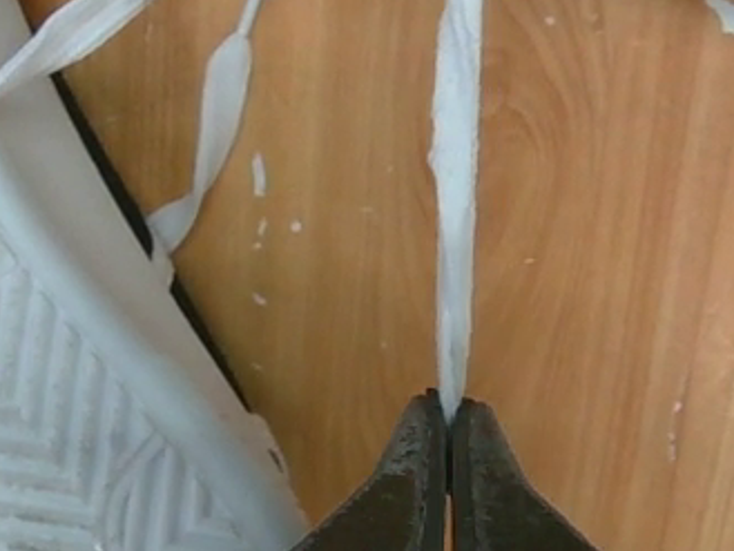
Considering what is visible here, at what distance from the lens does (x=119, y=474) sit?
6.09 inches

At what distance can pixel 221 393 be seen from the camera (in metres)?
0.164

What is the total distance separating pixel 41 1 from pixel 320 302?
8.8cm

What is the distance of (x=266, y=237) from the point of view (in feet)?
0.690

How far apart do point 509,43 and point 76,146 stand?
86 millimetres

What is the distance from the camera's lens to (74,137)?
192 mm

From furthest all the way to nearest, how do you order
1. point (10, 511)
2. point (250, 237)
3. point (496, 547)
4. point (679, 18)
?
point (250, 237), point (679, 18), point (10, 511), point (496, 547)

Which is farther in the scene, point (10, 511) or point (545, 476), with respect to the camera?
point (545, 476)

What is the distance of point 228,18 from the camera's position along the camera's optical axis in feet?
0.674

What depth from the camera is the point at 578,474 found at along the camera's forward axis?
201 mm

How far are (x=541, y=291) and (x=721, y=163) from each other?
44 millimetres

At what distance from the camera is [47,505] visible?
0.507 ft

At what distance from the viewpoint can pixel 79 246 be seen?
0.553 ft

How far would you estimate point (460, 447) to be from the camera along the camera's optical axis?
0.122 meters

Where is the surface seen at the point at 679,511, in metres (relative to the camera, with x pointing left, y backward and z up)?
(-0.066, -0.197, -0.050)

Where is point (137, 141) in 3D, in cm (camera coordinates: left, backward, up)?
(4.9, -21.4, 2.9)

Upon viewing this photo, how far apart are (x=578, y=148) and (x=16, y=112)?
10.5 centimetres

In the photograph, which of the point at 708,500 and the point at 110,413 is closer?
the point at 110,413

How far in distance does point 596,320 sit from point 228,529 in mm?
88

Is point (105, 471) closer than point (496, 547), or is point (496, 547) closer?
point (496, 547)

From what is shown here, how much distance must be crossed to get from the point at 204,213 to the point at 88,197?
0.034 m

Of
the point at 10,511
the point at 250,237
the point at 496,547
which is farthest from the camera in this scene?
the point at 250,237

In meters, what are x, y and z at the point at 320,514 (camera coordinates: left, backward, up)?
(0.010, -0.217, -0.054)
